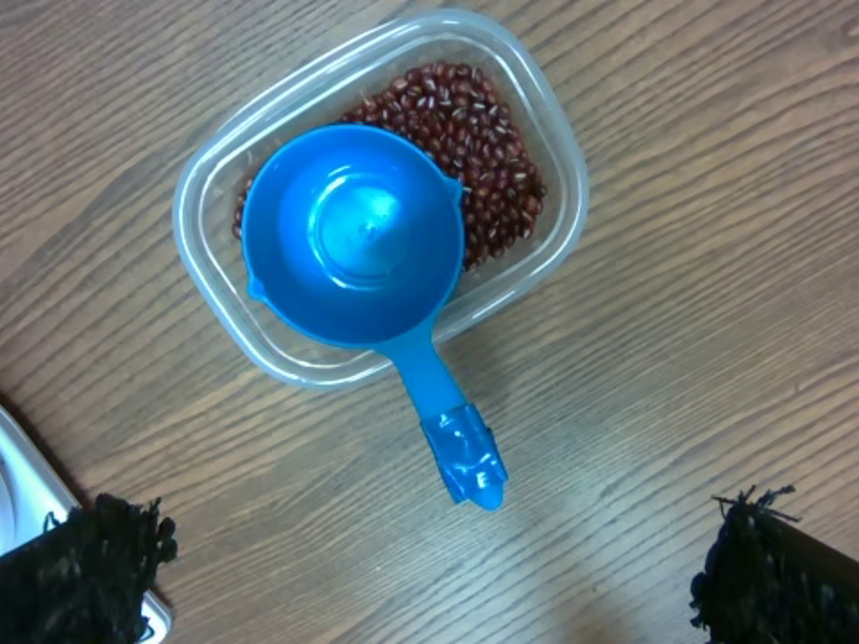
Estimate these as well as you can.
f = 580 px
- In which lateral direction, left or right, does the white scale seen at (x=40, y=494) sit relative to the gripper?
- I'd say left.
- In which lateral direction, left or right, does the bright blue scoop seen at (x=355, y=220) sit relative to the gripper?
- I'd say left.
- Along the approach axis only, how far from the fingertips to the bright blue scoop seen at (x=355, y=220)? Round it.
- 19 centimeters forward.
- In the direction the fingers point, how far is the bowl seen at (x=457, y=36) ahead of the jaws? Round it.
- 17 centimeters.
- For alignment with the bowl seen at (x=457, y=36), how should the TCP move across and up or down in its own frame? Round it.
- The gripper should go 1 centimeter right and 8 centimeters up.
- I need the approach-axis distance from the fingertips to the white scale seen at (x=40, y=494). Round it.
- 16 centimeters more.
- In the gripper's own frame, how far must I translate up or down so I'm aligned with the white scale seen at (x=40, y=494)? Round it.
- It's 14 centimeters down.
